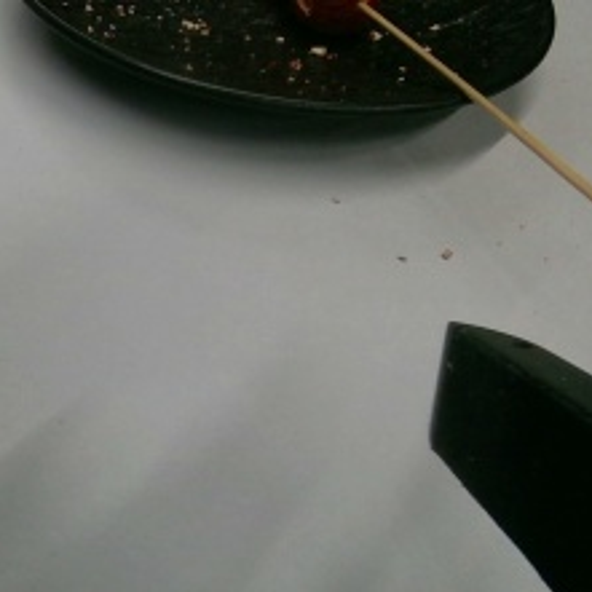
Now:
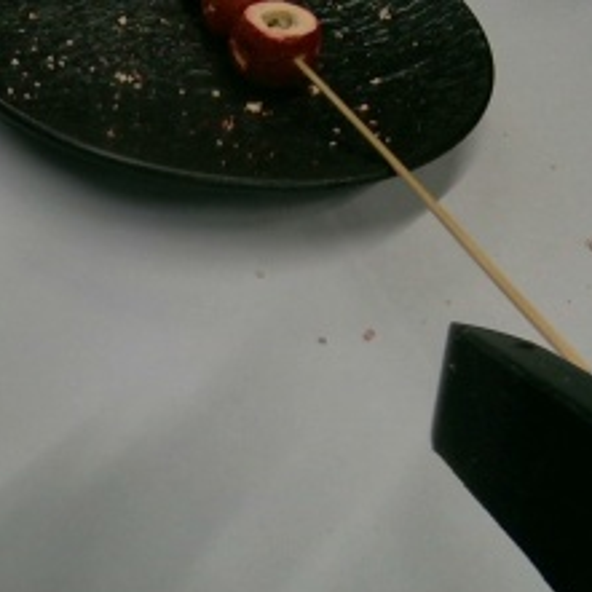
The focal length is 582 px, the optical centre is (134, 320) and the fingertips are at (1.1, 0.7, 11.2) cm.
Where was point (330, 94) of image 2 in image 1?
[397, 31]
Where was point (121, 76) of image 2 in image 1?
[188, 23]
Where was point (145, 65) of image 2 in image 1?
[210, 15]
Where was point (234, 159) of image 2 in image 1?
[309, 90]
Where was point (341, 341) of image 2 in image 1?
[420, 260]
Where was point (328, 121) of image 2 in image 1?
[392, 62]
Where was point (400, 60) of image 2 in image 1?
[457, 8]
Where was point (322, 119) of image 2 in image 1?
[386, 60]
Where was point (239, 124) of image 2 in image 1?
[307, 65]
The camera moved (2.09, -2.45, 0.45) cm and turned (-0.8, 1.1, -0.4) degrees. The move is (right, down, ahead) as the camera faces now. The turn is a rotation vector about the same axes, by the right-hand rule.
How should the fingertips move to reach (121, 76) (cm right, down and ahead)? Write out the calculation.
In image 1: (188, 23)
Lens distortion: small
Without the rotation = (188, 23) rotated by (0.8, -1.1, 0.4) degrees = (179, 14)
Parallax in y = 14 − 76 = -62 px
Pixels from centre = 14 − 320 = -306 px
Depth = (focal length × move down − pixels from centre × move ahead) ÷ parallax = (582 × (-2.45) − (-306) × 0.45) ÷ (-62) = (-1425.9 − (-137.7)) ÷ (-62) = -1288.2 ÷ (-62) = 20.8 cm
Right of the camera = (x − centre x) × depth ÷ focal length = (121 − 134) × 20.8 ÷ 582 = -0.5 cm
Down from the camera = (y − centre y) × depth ÷ focal length = (76 − 320) × 20.8 ÷ 582 = -8.7 cm
Offset = (right, down, depth) − fingertips = (-0.5, -8.7, 20.8) − (1.1, 0.7, 11.2) = (-1.6, -9.4, 9.6) cm
Between the fingers? no
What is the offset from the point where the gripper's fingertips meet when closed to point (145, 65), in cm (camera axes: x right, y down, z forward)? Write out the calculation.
In image 1: (210, 15)
Lens distortion: small
Without the rotation = (210, 15) rotated by (0.8, -1.1, 0.4) degrees = (201, 6)
Parallax in y = 6 − 65 = -59 px
Pixels from centre = 6 − 320 = -314 px
Depth = (focal length × move down − pixels from centre × move ahead) ÷ parallax = (582 × (-2.45) − (-314) × 0.45) ÷ (-59) = (-1425.9 − (-141.3)) ÷ (-59) = -1284.6 ÷ (-59) = 21.8 cm
Right of the camera = (x − centre x) × depth ÷ focal length = (145 − 134) × 21.8 ÷ 582 = 0.4 cm
Down from the camera = (y − centre y) × depth ÷ focal length = (65 − 320) × 21.8 ÷ 582 = -9.6 cm
Offset = (right, down, depth) − fingertips = (0.4, -9.6, 21.8) − (1.1, 0.7, 11.2) = (-0.7, -10.3, 10.6) cm
Between the fingers? no
